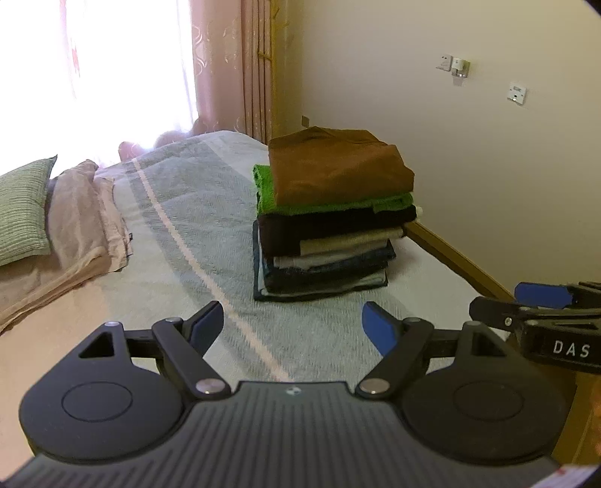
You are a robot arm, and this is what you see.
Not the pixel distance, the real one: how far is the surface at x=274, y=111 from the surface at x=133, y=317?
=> 193.6 cm
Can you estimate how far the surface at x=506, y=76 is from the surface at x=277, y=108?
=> 168.2 cm
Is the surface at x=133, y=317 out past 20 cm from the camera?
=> yep
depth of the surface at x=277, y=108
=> 203.4 cm
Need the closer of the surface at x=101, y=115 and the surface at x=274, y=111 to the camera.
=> the surface at x=101, y=115
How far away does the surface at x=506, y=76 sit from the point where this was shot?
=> 77.2 cm
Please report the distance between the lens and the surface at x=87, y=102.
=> 112.4 cm
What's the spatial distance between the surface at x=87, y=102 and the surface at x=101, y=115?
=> 13.2 cm
